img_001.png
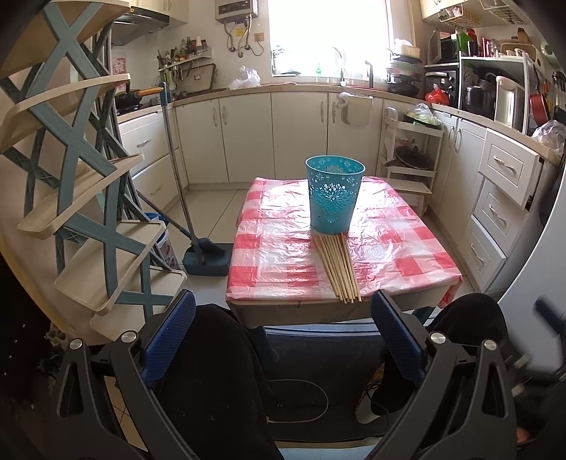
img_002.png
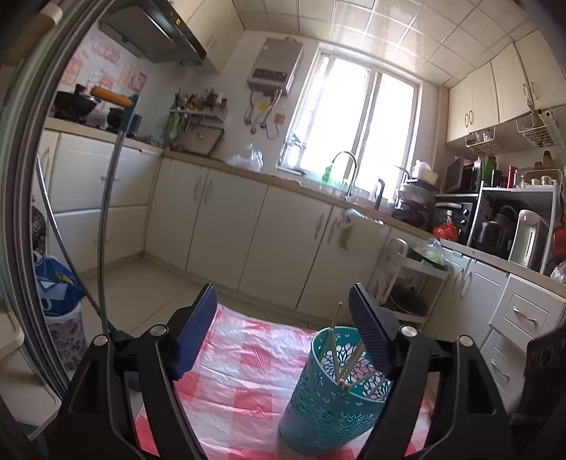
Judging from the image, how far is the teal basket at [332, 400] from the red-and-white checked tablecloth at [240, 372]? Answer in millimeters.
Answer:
214 mm
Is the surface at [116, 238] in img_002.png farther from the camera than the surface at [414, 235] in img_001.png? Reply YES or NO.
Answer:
YES
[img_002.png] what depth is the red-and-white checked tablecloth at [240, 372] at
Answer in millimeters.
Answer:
311 mm
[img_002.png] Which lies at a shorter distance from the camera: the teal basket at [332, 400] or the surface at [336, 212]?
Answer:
the teal basket at [332, 400]
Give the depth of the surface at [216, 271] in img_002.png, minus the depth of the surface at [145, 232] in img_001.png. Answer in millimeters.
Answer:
907 mm
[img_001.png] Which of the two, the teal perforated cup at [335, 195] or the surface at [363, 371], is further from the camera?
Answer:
the surface at [363, 371]
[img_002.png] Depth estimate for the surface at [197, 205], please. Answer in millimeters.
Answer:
1300 mm
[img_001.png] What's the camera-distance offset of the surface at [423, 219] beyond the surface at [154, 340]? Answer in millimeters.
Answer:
1266 mm
